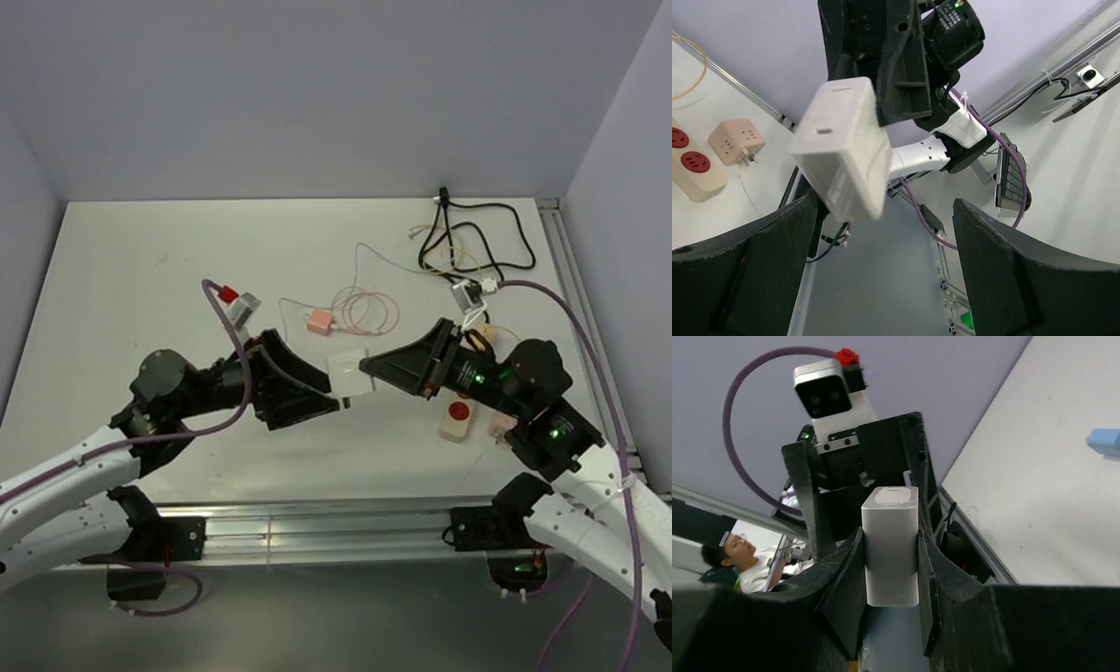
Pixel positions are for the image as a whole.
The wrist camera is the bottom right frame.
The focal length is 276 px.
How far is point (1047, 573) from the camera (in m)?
0.417
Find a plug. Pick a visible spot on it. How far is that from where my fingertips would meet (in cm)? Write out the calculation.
Where the fingertips would meet: at (891, 536), depth ~ 14.9 cm
Plug: at (890, 556), depth ~ 13.9 cm
Forward = object depth - fingertip depth = 13.9 - 14.9 = -1.0 cm
Right of the fingertips ~ 0.0 cm
Down from the fingertips ~ 0.9 cm
Straight-line distance = sqrt(forward**2 + right**2 + down**2) = sqrt((-1.0)**2 + 0.0**2 + 0.9**2) = 1.3 cm
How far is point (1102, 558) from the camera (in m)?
0.355
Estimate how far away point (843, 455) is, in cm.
26.0
